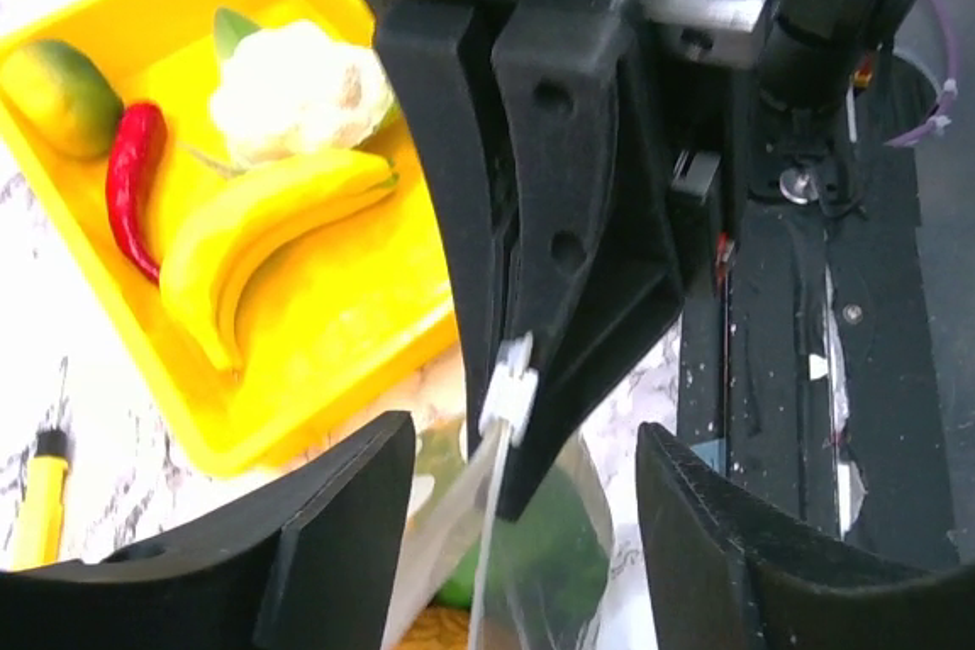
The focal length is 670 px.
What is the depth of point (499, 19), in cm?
12.1
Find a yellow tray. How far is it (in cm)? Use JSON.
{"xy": [345, 313], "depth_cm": 42.3}
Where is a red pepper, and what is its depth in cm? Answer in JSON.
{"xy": [141, 134], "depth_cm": 45.3}
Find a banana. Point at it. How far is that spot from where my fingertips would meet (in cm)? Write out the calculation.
Where the fingertips would meet: pixel (518, 440), depth: about 14.9 cm
Banana: pixel (299, 194), depth: about 39.0 cm
Ahead = object depth - fingertip depth = 39.0 - 14.9 = 24.1 cm
Right of the fingertips: about -14.0 cm
Down from the fingertips: about -11.4 cm
Total distance = sqrt(ahead^2 + right^2 + down^2) = sqrt(24.1^2 + (-14.0)^2 + (-11.4)^2) = 30.1 cm
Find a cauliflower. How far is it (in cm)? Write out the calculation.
Location: (299, 92)
Edges: (287, 26), (311, 151)
Span in the image = sqrt((311 - 287)^2 + (151 - 26)^2) = 127 px
Actual span: about 8.1 cm
Depth = focal length * actual span / span in the image = 670 * 8.1 / 127 = 42.7 cm
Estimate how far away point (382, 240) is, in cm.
44.3
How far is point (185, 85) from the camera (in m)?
0.50
